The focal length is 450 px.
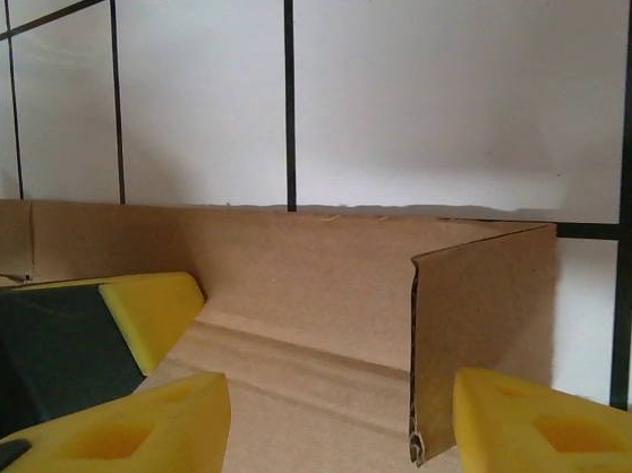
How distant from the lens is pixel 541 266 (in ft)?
0.362

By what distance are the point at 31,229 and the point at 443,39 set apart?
24.9cm

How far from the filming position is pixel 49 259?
254 millimetres

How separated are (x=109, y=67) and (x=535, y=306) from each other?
20.5 centimetres

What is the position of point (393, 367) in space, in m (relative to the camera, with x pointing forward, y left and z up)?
(0.142, -0.025, -0.042)

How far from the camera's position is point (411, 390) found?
0.088 m

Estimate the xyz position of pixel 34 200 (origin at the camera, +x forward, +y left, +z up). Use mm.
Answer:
(257, 160, 20)

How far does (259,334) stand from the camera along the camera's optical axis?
17.2 centimetres

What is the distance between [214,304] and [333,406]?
6.3 cm

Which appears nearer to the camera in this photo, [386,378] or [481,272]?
[481,272]

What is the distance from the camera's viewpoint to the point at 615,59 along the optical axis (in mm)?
102

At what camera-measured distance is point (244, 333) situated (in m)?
0.177

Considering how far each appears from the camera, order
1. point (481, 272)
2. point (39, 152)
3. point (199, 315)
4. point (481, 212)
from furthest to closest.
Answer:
point (39, 152) > point (199, 315) > point (481, 212) > point (481, 272)

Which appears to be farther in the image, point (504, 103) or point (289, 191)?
point (289, 191)

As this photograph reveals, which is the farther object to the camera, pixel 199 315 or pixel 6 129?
pixel 6 129

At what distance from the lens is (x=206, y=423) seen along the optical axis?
81 millimetres

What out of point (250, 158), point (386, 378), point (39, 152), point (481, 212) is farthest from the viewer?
point (39, 152)

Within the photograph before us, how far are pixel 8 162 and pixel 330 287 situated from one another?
0.765 ft

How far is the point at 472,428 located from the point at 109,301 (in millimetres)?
120

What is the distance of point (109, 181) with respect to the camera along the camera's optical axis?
0.217 metres

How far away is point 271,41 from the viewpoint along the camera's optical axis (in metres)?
0.156

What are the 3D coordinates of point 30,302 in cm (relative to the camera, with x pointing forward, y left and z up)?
(14.4, 9.0, -2.1)

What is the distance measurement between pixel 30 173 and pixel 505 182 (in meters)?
0.258
